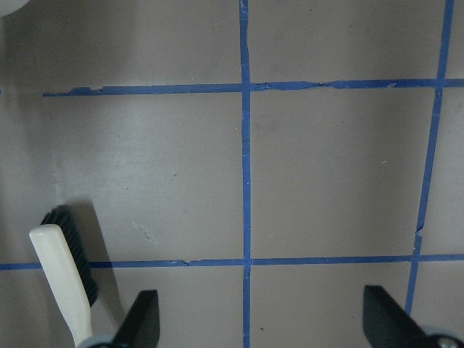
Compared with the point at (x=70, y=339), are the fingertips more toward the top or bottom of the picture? Top
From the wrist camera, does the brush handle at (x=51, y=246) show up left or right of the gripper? Left
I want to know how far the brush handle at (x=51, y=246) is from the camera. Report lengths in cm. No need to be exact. Around 41 cm
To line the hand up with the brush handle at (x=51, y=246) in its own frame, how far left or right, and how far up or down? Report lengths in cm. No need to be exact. Left 23 cm, then down 6 cm
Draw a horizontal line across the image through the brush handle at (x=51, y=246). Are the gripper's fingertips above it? No
